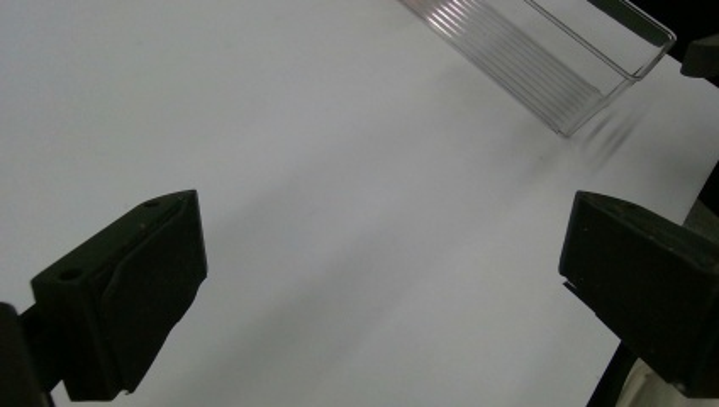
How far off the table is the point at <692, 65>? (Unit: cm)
It's 12.4 cm up.

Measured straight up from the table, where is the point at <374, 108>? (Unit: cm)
Its height is 0.0 cm.

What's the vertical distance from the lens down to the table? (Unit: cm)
It's 21.8 cm up.

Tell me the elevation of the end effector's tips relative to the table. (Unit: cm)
The tips are 12.3 cm up.

